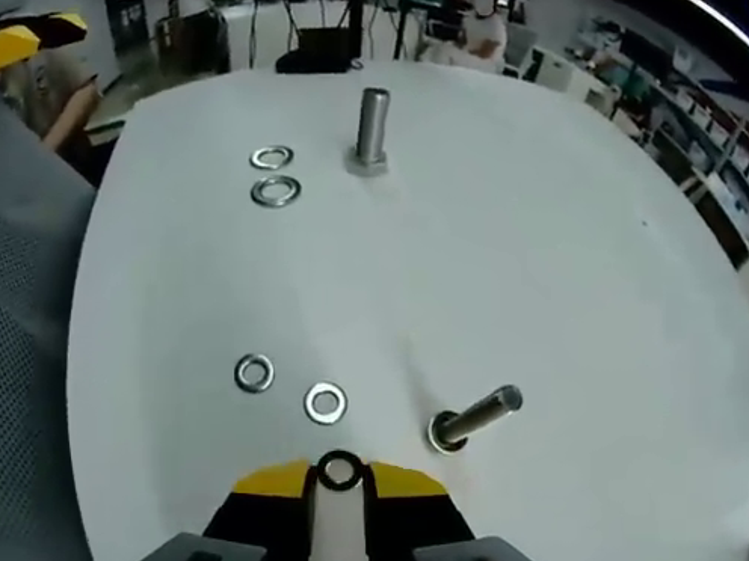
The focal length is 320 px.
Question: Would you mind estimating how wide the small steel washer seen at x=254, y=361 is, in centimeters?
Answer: It measures about 1.9 cm.

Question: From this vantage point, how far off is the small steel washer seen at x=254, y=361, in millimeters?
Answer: Its depth is about 152 mm.

